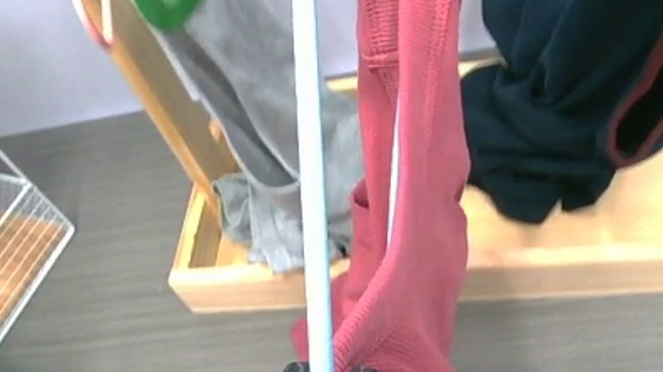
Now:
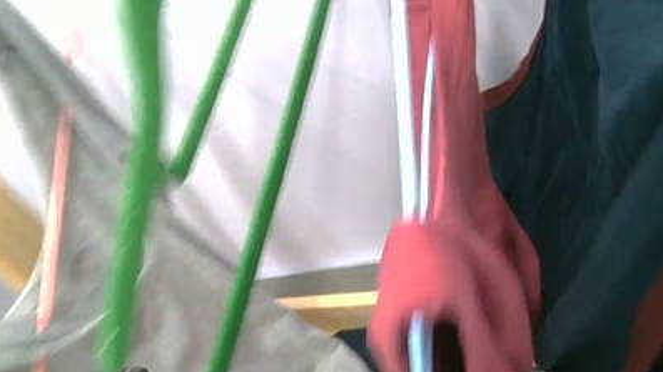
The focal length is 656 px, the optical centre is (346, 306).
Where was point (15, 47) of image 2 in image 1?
out of view
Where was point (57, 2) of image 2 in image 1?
out of view
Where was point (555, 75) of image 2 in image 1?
out of view
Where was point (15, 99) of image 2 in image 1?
out of view
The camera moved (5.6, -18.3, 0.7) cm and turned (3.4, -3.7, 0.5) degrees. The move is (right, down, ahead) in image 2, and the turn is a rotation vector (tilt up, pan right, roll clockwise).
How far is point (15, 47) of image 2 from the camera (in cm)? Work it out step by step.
Same point in image 1: out of view, so can't triangulate
Estimated depth ~ 37.7 cm
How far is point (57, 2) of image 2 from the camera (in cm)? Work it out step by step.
Same point in image 1: out of view, so can't triangulate
Estimated depth ~ 49.2 cm
